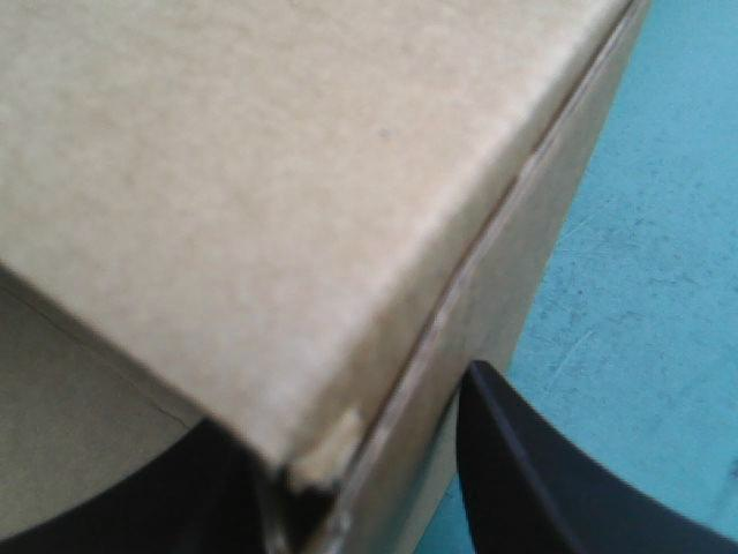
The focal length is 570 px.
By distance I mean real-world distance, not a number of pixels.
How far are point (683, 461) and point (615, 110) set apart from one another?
0.579 ft

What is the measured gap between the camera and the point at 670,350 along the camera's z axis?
24.4 cm

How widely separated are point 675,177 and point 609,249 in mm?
55

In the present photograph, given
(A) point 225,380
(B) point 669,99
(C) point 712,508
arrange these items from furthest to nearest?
(B) point 669,99
(C) point 712,508
(A) point 225,380

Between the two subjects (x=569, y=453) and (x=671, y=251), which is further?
(x=671, y=251)

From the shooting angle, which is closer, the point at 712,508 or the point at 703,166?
the point at 712,508

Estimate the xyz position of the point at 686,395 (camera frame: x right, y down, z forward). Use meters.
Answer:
(0.130, 0.059, 0.235)

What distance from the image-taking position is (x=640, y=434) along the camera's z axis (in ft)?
0.753

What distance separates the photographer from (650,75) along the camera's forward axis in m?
0.315

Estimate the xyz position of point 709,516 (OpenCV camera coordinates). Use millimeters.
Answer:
(128, 99, 214)

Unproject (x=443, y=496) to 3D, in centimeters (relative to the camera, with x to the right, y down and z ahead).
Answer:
(3.0, 9.6, 22.4)

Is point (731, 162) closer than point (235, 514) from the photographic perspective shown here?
No

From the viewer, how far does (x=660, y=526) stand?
2.57 inches

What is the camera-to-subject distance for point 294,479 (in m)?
0.064

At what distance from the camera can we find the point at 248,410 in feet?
0.215

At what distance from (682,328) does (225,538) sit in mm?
233

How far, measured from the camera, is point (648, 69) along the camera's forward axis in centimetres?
31.6

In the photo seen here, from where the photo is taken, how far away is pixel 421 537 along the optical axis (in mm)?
213

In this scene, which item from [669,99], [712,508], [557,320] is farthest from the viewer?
[669,99]

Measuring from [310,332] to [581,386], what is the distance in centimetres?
20.2

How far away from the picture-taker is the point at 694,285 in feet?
0.841

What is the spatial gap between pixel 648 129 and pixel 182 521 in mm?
301

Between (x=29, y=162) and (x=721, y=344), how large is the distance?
0.260 m
